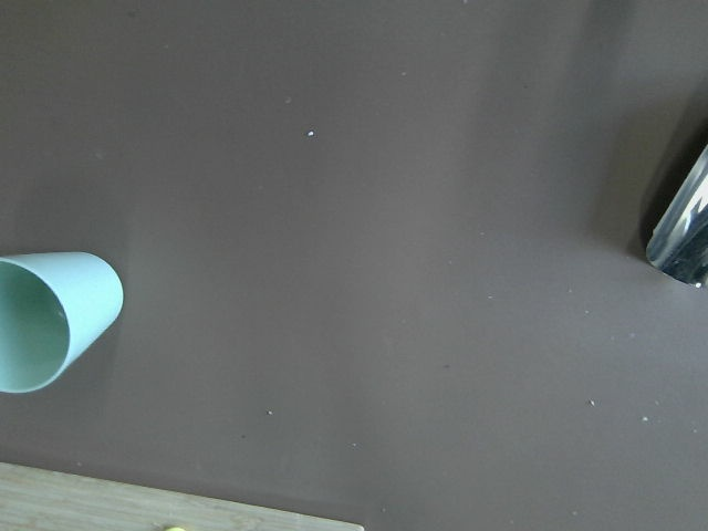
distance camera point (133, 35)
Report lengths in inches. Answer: 12.9
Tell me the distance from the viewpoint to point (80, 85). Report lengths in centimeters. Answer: 33.4
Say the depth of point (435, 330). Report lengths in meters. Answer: 0.357
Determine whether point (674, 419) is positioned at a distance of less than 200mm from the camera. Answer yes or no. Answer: No
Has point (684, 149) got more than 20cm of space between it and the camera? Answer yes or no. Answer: Yes
